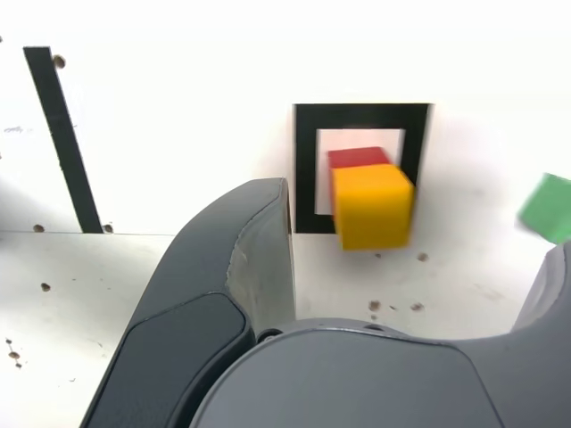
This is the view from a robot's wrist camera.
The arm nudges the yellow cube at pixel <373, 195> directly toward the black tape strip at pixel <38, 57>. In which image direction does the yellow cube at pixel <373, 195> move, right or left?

left

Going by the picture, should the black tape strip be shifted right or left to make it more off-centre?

left

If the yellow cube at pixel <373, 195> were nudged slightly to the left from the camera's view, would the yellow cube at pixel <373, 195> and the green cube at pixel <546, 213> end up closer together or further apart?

further apart

